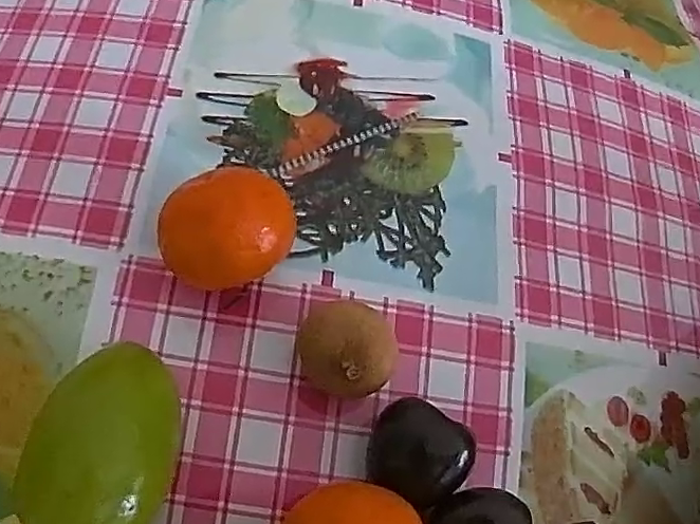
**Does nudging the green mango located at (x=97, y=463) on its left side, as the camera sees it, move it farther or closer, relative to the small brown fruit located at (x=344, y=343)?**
Closer.

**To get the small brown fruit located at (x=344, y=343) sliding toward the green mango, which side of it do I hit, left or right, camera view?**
Right.

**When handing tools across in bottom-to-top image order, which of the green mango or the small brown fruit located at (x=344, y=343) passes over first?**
The green mango.

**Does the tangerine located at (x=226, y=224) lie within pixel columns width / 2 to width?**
No.

